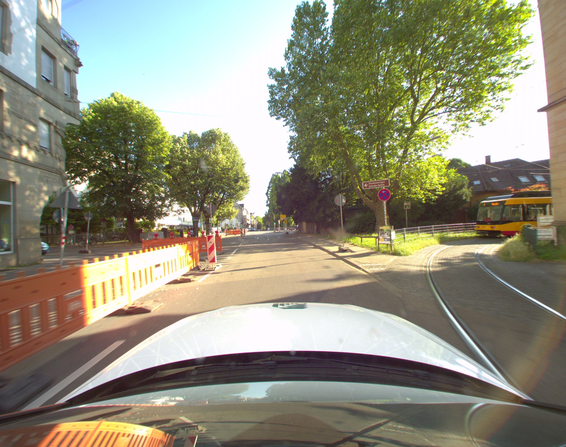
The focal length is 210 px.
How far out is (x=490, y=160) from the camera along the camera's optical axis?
2949 cm

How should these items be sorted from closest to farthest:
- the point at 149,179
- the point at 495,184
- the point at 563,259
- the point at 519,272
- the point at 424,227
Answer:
the point at 519,272
the point at 563,259
the point at 149,179
the point at 424,227
the point at 495,184

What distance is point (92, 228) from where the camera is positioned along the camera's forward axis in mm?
27602

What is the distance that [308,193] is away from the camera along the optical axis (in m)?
27.0

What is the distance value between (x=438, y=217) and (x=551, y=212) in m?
17.8

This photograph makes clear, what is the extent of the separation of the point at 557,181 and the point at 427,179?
45.2 ft

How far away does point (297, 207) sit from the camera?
34044mm

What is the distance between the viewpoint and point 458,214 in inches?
1036

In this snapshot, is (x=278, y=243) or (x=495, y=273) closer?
(x=495, y=273)

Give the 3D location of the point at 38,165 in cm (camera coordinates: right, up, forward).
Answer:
(-1241, 281, 1056)

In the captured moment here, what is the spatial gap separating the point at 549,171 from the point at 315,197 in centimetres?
2051

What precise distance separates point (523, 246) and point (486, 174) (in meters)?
29.0

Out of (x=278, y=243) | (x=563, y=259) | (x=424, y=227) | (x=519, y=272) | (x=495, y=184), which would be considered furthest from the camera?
(x=495, y=184)

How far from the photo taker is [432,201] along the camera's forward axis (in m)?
21.9

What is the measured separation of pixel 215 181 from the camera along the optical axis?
28890 mm

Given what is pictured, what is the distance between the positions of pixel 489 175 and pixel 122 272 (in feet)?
129

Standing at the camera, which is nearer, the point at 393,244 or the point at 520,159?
the point at 393,244

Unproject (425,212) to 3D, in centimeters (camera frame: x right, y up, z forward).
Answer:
(1619, 112, 2478)

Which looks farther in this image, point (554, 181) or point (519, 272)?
point (554, 181)

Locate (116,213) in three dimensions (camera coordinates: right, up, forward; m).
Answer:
(-18.02, 0.90, 22.37)

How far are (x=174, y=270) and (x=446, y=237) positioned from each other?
1702cm

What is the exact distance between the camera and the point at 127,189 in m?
20.2

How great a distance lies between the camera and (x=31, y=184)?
10.2 m
